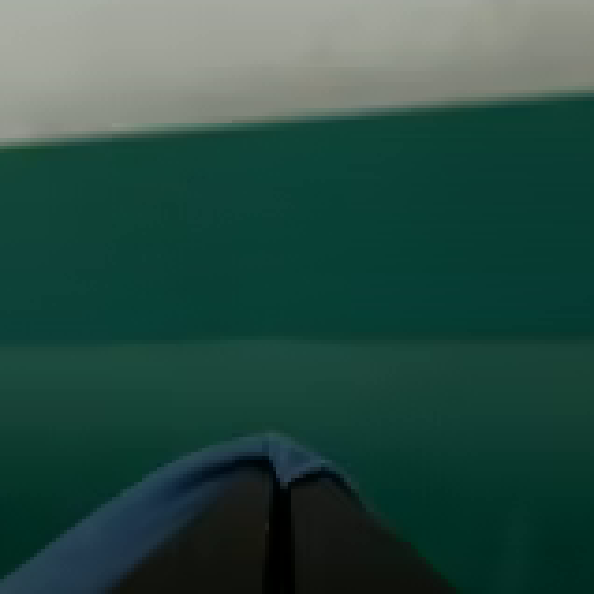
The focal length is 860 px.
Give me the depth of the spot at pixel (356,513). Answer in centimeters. about 13.5 cm
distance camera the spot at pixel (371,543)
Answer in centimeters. about 12.4 cm
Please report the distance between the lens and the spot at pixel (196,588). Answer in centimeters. about 10.8 cm
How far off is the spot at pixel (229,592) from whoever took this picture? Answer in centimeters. about 10.7 cm
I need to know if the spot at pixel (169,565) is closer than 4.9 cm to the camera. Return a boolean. false
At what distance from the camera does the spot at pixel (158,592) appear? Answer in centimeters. about 10.6 cm
